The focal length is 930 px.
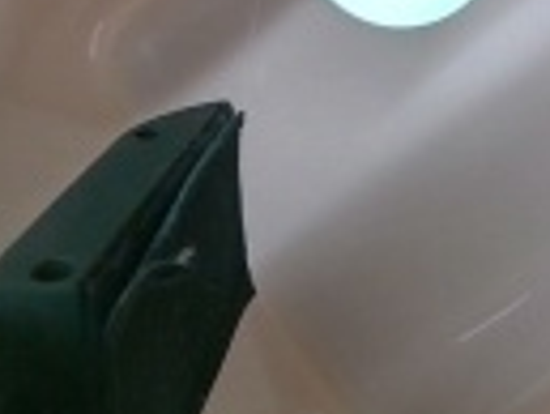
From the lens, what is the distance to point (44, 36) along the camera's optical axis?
0.208 metres

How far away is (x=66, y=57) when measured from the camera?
0.739 ft

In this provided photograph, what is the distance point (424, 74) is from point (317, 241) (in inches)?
2.01

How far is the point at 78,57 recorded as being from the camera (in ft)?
0.761

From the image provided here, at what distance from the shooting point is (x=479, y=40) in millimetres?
232

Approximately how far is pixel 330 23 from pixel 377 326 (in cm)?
8.0

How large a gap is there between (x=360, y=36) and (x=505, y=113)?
0.043m

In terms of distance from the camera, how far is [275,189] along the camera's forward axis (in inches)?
9.54

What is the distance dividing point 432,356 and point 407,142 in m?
0.058

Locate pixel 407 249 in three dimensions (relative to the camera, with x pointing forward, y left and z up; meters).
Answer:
(0.243, -0.035, -0.011)

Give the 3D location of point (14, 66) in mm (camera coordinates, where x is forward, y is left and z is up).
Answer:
(188, 49, 28)

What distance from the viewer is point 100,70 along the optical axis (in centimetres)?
23.6

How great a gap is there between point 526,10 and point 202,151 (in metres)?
0.159

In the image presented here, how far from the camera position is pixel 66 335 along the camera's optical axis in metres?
0.073

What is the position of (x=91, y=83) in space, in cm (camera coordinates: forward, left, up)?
(23.5, 4.3, 3.1)

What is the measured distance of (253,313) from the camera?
0.248m

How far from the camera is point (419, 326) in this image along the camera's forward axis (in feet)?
0.811
